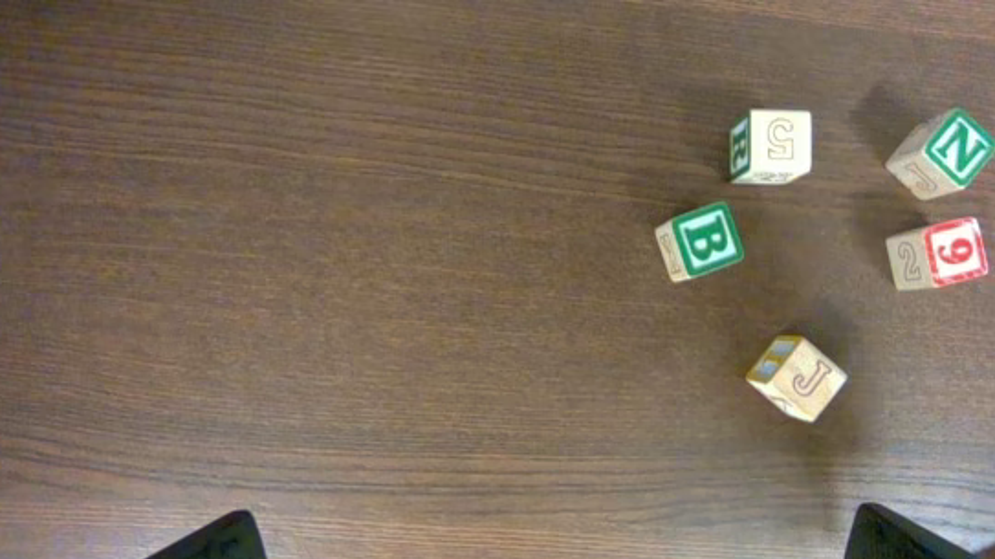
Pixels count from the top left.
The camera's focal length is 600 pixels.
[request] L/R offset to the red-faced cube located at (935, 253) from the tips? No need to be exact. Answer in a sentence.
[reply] The lateral offset of the red-faced cube located at (935, 253) from the gripper fingertips is 0.19 m to the right.
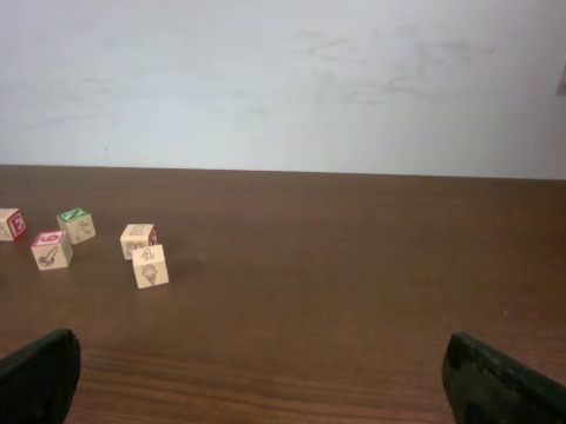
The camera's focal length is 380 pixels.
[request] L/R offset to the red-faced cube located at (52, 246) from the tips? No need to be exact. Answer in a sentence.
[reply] The lateral offset of the red-faced cube located at (52, 246) from the gripper fingertips is 0.22 m to the left.
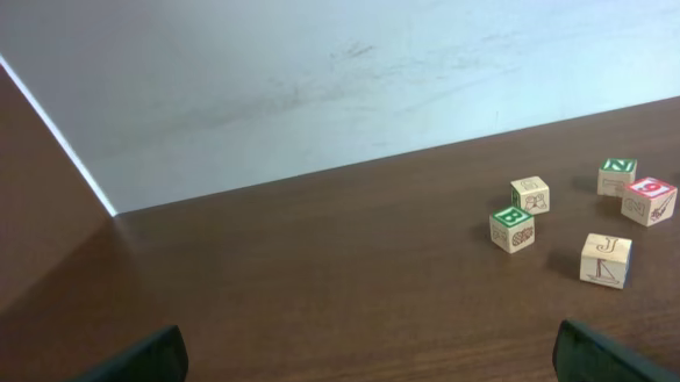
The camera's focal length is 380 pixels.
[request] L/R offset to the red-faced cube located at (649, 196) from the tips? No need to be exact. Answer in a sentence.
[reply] The lateral offset of the red-faced cube located at (649, 196) from the gripper fingertips is 0.25 m to the right.
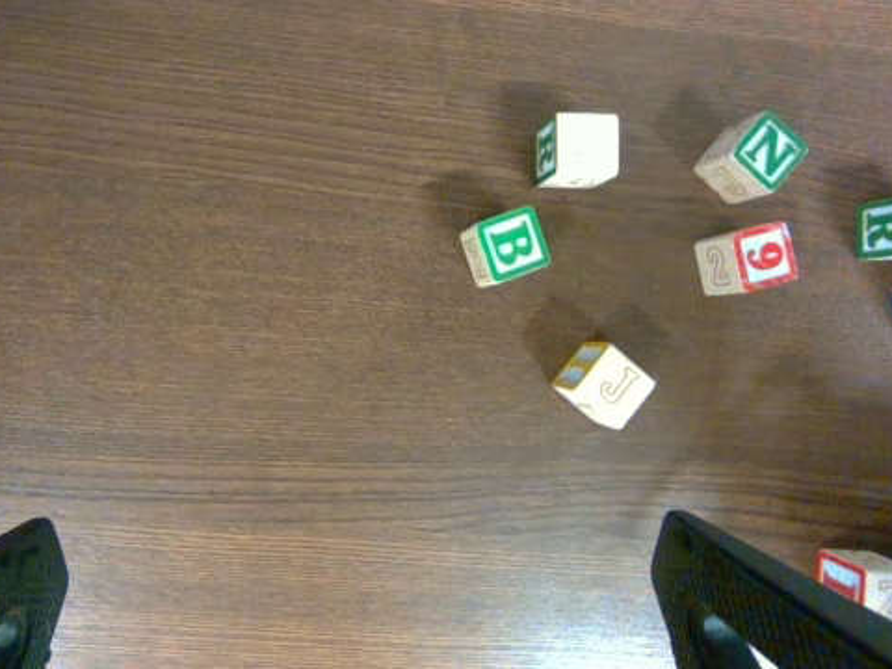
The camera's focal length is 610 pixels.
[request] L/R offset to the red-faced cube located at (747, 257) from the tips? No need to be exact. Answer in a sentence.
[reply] The lateral offset of the red-faced cube located at (747, 257) from the gripper fingertips is 0.19 m to the right.
